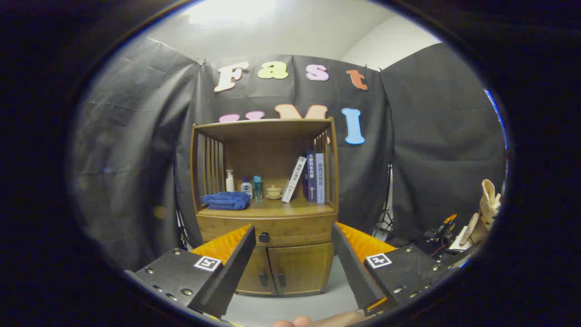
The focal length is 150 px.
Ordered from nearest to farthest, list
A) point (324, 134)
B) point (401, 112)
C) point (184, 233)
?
point (324, 134)
point (184, 233)
point (401, 112)

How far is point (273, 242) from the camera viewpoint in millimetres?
494

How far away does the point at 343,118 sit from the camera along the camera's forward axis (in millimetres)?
967

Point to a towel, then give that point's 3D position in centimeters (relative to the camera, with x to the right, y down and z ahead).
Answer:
(226, 200), at (-27.3, 14.2, 54.4)

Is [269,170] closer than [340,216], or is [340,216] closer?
[269,170]

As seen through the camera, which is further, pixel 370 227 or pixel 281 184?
pixel 370 227

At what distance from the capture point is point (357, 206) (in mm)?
1012

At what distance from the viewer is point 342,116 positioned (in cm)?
96.6

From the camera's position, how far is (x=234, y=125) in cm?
52.7

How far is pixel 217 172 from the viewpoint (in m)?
0.713

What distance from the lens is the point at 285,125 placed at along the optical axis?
584 millimetres

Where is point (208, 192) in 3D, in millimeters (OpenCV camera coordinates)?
(-398, 119, 600)

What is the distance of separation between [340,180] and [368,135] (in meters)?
0.452

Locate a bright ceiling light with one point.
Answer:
(231, 11)

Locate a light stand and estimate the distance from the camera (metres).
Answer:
(386, 213), 1.140 metres

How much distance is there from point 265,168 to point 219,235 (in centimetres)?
50.7

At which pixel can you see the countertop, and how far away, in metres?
(295, 209), 0.584 metres

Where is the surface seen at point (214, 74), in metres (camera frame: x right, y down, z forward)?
(-0.690, -0.939, 0.875)

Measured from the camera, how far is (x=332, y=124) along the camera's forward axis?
537mm

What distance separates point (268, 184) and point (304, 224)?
42.4cm

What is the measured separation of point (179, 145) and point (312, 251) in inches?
42.03
